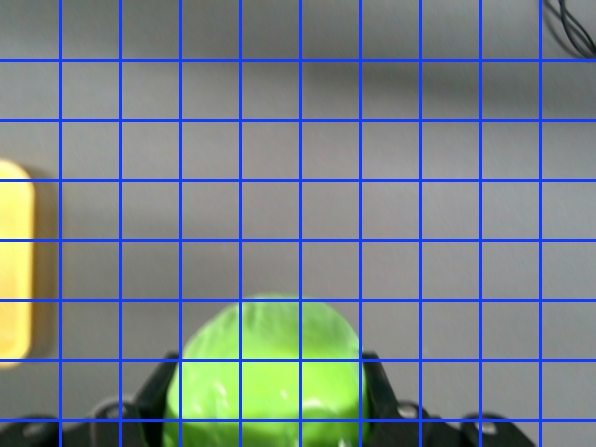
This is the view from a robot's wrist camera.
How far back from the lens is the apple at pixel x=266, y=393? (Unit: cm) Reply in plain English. Somewhere near 11.0 centimetres.
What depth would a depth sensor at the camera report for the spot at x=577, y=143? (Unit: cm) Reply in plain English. About 47.1 centimetres.
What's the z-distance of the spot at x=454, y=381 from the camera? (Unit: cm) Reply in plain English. 52.9 centimetres.
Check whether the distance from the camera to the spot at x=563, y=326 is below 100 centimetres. yes
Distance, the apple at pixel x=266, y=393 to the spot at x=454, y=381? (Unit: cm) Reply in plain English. Somewhere around 50.0 centimetres.
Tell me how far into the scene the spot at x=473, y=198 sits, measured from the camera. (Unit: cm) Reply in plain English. I'd estimate 48.5 centimetres.
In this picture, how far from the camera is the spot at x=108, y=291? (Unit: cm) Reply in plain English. It's roughly 51.6 centimetres from the lens.
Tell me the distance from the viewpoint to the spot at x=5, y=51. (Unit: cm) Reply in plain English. Approximately 46.5 centimetres.
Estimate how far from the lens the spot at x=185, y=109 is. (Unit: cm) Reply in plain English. About 47.3 centimetres from the camera.
